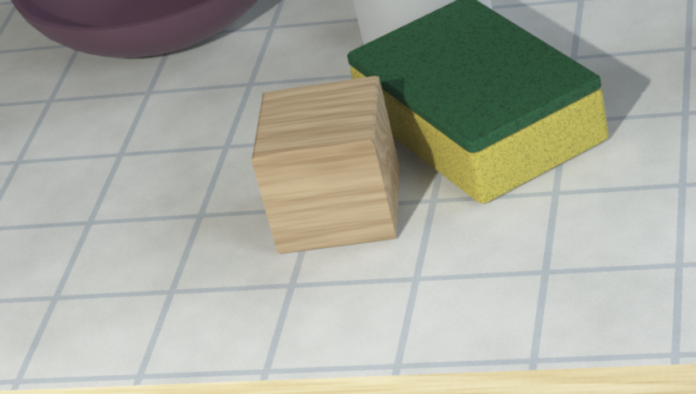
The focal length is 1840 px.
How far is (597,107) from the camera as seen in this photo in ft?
2.64

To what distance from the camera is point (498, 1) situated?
0.94 meters

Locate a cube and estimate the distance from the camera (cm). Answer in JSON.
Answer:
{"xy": [327, 165], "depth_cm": 76.9}

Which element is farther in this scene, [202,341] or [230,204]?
[230,204]

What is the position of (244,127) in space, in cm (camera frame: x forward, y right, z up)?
(88.8, -5.0, 3.3)

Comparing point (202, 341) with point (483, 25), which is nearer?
point (202, 341)

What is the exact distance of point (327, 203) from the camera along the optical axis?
0.78 m

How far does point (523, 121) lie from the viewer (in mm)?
786

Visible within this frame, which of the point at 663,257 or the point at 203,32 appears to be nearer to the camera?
the point at 663,257

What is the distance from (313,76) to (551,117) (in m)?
0.16

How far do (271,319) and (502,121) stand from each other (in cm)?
13.1

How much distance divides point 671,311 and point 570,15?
9.35 inches

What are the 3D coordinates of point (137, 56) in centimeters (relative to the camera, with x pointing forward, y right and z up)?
(94.1, -10.8, 7.2)

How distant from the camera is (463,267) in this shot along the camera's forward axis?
76.6cm

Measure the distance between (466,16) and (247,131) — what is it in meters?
0.12

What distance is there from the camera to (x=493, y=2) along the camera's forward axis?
0.94 metres

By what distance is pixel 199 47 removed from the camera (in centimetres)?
96.1

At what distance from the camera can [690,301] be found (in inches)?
28.30
